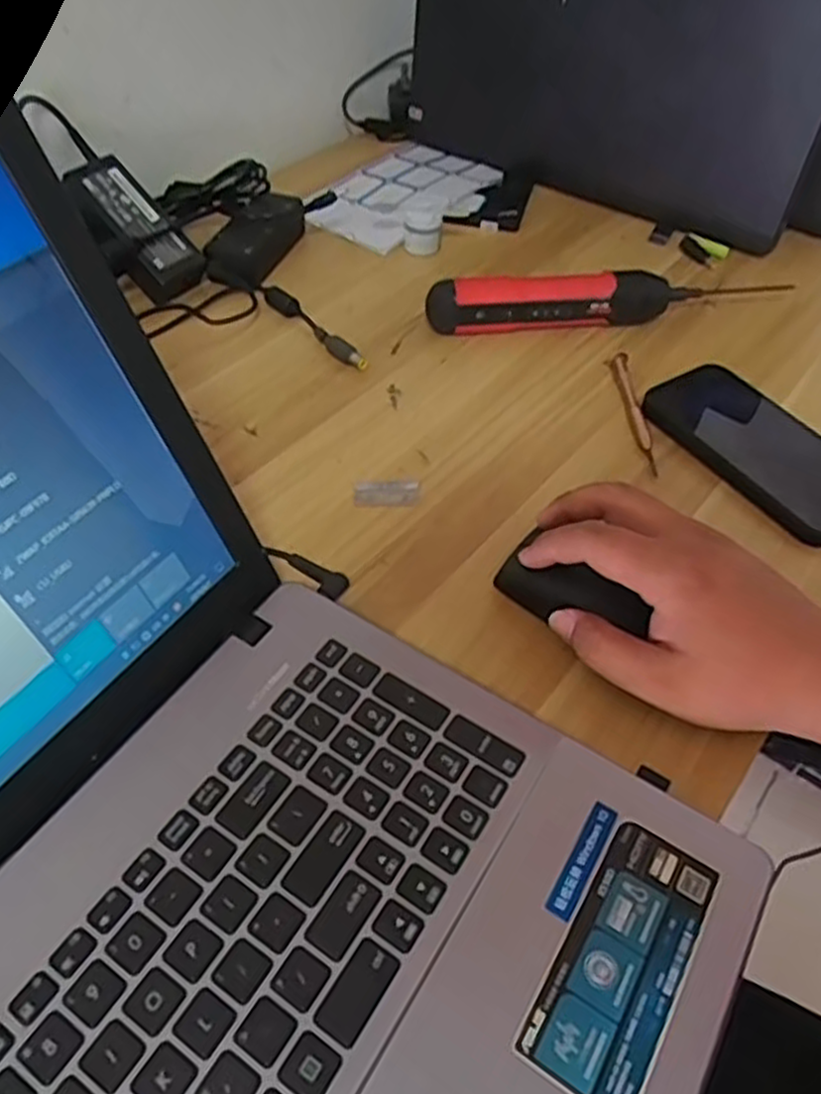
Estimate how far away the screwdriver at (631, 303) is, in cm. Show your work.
Edge pixels: (424, 308), (792, 289)
Actual size across the view ≈ 27.0 cm
Size in the image = √((792 − 424)² + (308 − 289)²) = 368 px
Focal length ≈ 770 px
Depth = focal length × actual size / size in the image = 770 × 27.0 / 368 = 56.5 cm
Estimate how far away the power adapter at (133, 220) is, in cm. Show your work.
Edge pixels: (73, 169), (184, 293)
Actual size across the view ≈ 12.4 cm
Size in the image = √((184 − 73)² + (293 − 169)²) = 166 px
Depth = focal length × actual size / size in the image = 770 × 12.4 / 166 = 57.5 cm
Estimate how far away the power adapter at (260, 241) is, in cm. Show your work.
Edge pixels: (293, 196), (219, 282)
Actual size across the view ≈ 9.1 cm
Size in the image = √((293 − 219)² + (282 − 196)²) = 113 px
Depth = focal length × actual size / size in the image = 770 × 9.1 / 113 = 62.0 cm
